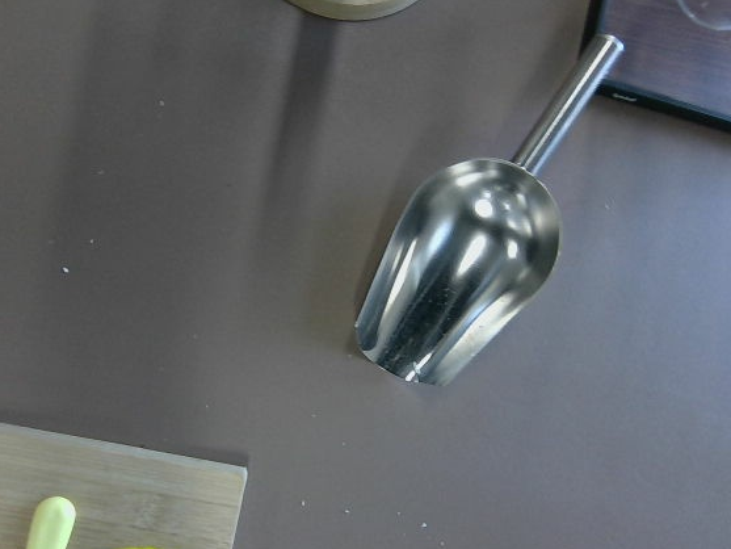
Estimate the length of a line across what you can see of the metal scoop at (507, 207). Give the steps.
Physical size ≈ 8.2 cm
Endpoints: (440, 171), (559, 235)
Size in pixels = sqrt((559 - 440)^2 + (235 - 171)^2) = 135 px
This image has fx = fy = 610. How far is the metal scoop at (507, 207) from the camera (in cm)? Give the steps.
Depth = focal length * physical size / size in pixels = 610 * 8.2 / 135 = 37.1 cm
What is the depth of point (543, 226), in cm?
36.4
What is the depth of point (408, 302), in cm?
37.5
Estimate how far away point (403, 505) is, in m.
0.395
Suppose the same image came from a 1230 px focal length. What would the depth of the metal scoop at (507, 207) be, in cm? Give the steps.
Depth = focal length * physical size / size in pixels = 1230 * 8.2 / 135 = 74.7 cm
